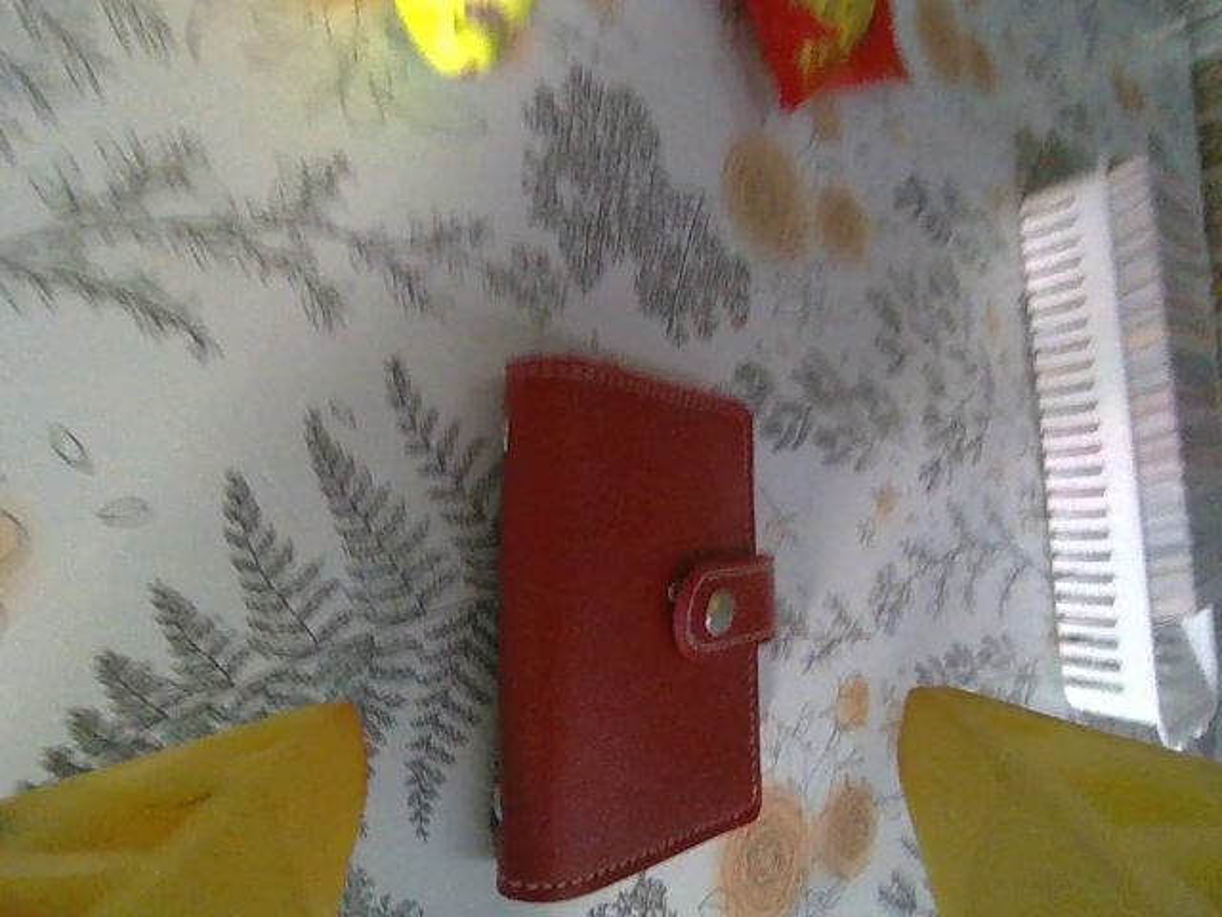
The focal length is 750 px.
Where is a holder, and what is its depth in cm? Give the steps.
Position in the image: (632, 707)
Endpoints: (633, 873), (640, 372)
Size in pixels = sqrt((640 - 633)^2 + (873 - 372)^2) = 501 px
True size ≈ 10.4 cm
Depth = focal length * true size / size in pixels = 750 * 10.4 / 501 = 15.6 cm
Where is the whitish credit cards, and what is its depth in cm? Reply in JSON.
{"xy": [1125, 480], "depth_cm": 32.0}
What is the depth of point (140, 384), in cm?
12.0
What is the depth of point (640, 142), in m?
0.199
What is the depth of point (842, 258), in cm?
25.9
